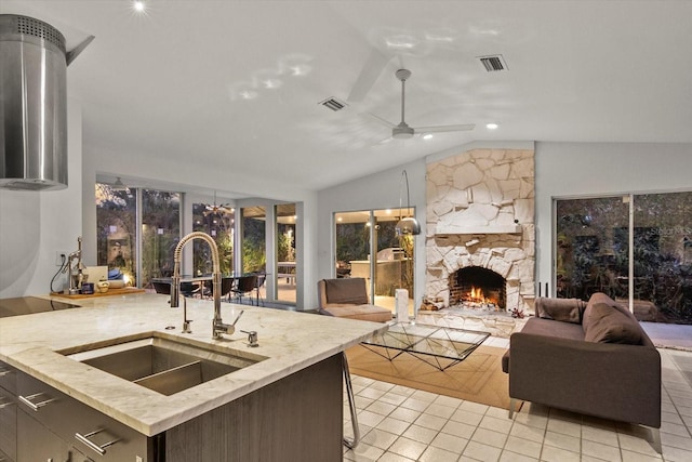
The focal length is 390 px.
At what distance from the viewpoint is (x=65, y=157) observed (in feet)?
8.21

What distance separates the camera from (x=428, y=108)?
4527 mm

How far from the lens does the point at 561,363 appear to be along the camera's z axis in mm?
2908

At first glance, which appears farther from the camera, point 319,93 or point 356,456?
point 319,93

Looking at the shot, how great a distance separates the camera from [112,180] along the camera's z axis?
6172 mm

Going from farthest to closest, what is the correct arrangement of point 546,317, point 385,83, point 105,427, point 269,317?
point 546,317 > point 385,83 > point 269,317 > point 105,427

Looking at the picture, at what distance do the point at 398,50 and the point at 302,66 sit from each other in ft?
2.76

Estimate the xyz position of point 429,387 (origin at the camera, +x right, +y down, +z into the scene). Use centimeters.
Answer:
(82, 153, 376)

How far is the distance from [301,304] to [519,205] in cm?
448

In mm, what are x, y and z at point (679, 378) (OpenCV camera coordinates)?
(3433, 1514, 3963)

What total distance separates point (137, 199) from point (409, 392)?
6.19 m

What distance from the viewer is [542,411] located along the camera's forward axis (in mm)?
3207

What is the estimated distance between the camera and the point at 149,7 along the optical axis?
2.44m

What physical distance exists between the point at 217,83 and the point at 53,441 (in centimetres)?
295

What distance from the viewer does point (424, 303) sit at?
21.7 feet

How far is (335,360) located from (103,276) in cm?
257

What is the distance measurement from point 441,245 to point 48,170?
5.56 metres

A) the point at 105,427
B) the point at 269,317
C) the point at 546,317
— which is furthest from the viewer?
the point at 546,317

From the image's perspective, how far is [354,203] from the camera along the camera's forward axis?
762 cm

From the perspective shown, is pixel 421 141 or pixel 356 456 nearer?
pixel 356 456

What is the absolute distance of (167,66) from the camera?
310 centimetres

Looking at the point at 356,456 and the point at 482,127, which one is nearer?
the point at 356,456

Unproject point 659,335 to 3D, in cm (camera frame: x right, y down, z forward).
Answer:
(415, 139, 511)
